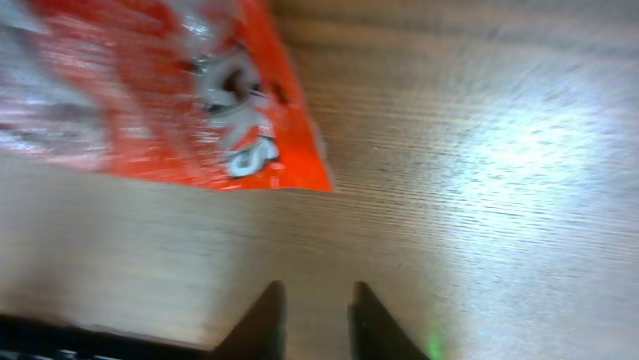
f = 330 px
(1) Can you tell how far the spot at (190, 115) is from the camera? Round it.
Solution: 13 centimetres.
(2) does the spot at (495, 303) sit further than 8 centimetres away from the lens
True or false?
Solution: True.
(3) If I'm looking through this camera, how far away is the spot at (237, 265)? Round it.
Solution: 21 centimetres.
